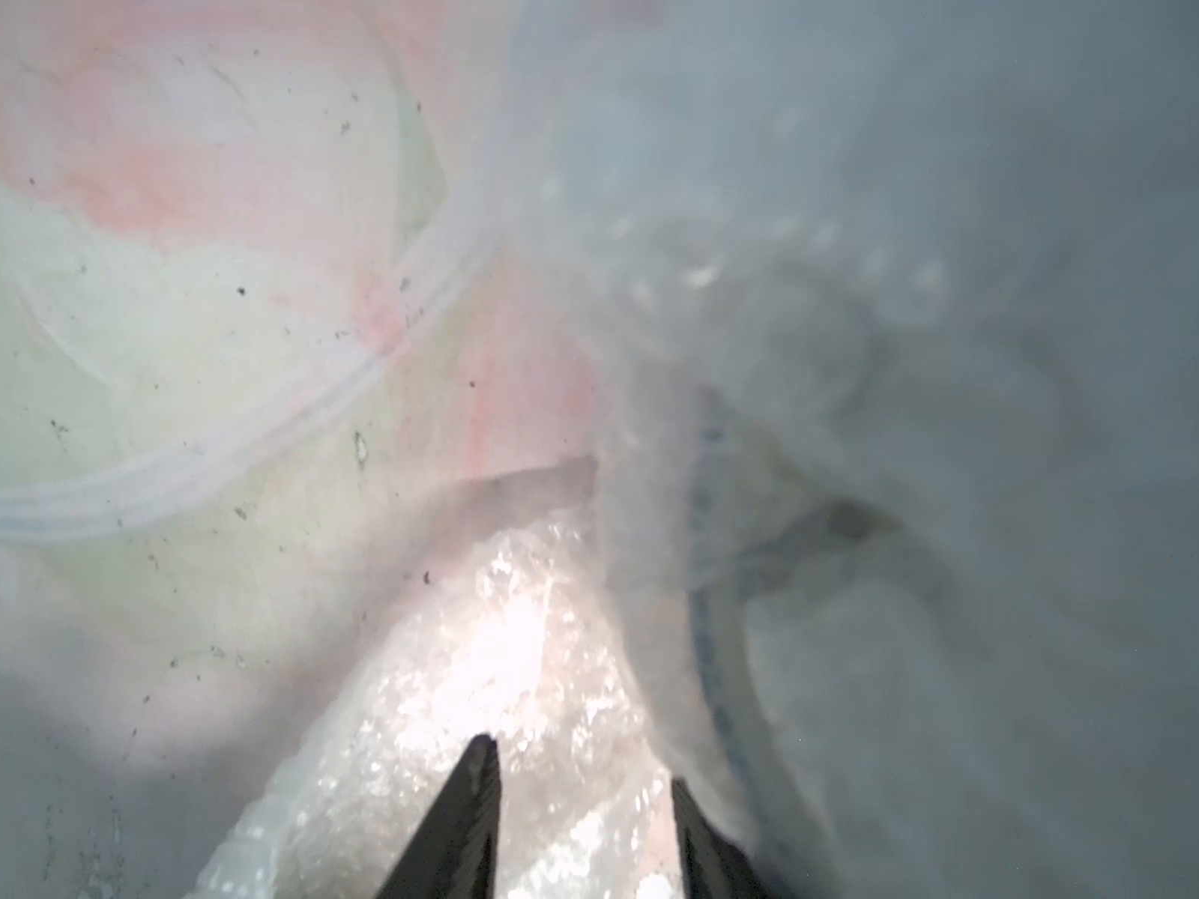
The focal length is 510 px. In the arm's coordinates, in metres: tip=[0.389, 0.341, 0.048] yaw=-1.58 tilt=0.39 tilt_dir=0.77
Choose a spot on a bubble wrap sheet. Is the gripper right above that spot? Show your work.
Bubble wrap sheet: pixel (500, 660)
Spot straight below the gripper: (608, 651)
Gap right in the image ≈ -0.029 m
Gap up in the image ≈ -0.007 m
Image right, in the arm's axes = (cos(yaw), sin(yaw)) = (cos(-1.58), sin(-1.58)) = (-0.009, -1.000)
Image up, in the arm's axes = (-sin(yaw), cos(yaw)) = (1.000, -0.009)
Move = gap right · image right + gap up · image up = -0.029 · (-0.009, -1.000) + (-0.007) · (1.000, -0.009) = (-0.007, 0.029) m
Goal = tip + move = (0.389, 0.341) + (-0.007, 0.029) = (0.382, 0.370) m
Length of the move = √((-0.007)² + 0.029²) = 0.030 m
Lined up (within 0.02 m)? 0.030 ≥ 0.02, so no
